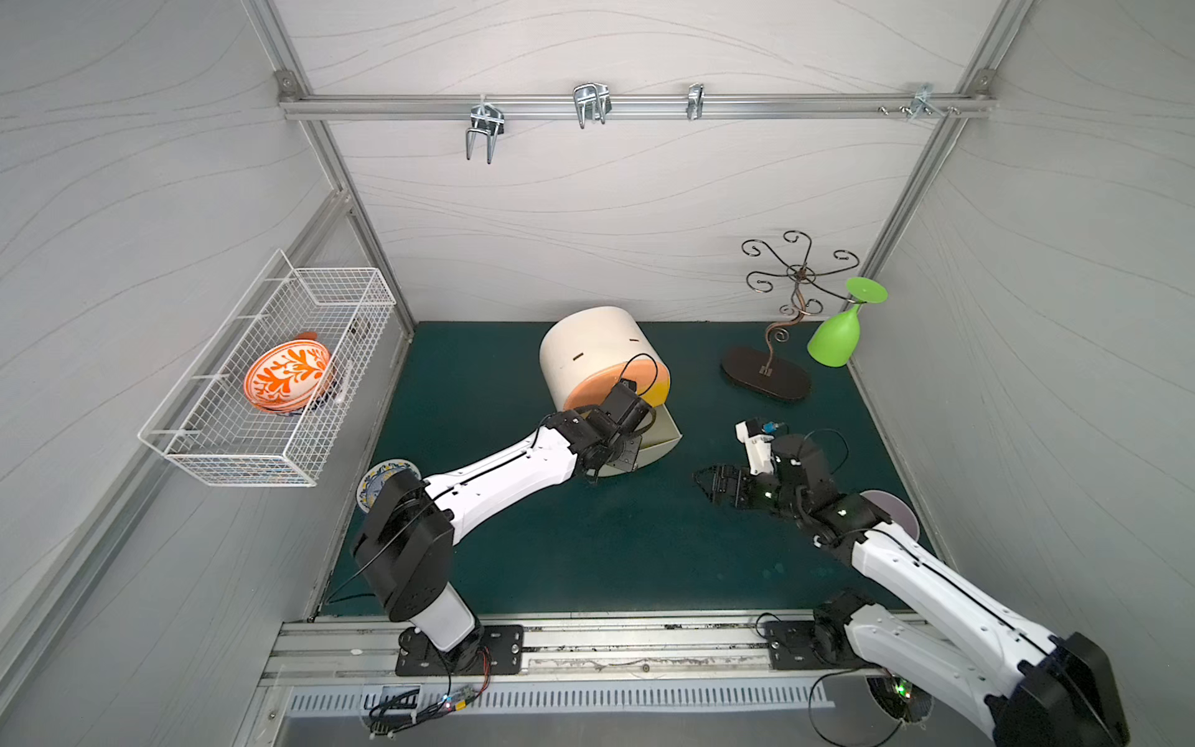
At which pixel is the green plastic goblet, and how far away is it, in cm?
(831, 344), 89.4 cm
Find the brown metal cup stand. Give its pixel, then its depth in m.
(768, 374), 1.114 m
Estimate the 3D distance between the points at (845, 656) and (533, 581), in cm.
50.9
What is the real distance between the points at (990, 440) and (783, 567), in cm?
42.2
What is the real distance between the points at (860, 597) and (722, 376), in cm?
56.8
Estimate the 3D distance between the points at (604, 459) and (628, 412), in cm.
7.6
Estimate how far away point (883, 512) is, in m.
0.58
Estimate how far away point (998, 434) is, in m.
0.78
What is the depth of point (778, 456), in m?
0.65
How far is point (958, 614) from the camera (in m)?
0.47
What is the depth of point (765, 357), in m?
1.08
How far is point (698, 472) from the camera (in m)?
0.77
